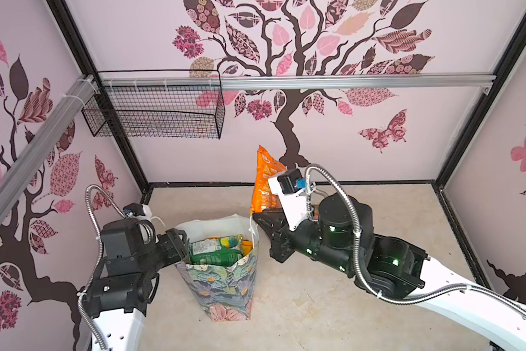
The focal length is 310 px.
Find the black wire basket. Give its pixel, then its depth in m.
(142, 102), 0.961 m
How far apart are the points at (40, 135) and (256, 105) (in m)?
0.590
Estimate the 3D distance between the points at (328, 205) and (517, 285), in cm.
86.0
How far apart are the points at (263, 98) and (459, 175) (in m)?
0.804
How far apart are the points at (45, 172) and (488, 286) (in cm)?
130.6
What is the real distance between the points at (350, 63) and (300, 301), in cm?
72.3
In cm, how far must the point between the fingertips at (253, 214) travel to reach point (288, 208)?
11.2
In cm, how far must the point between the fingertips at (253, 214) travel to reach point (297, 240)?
11.7
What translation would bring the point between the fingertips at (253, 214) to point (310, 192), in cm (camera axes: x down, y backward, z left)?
-3.4, 11.2, -9.5
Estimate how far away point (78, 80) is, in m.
0.860
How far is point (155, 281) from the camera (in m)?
0.628
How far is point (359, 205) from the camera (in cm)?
42.2
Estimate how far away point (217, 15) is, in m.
0.812
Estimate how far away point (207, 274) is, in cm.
73.2
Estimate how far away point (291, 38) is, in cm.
86.6
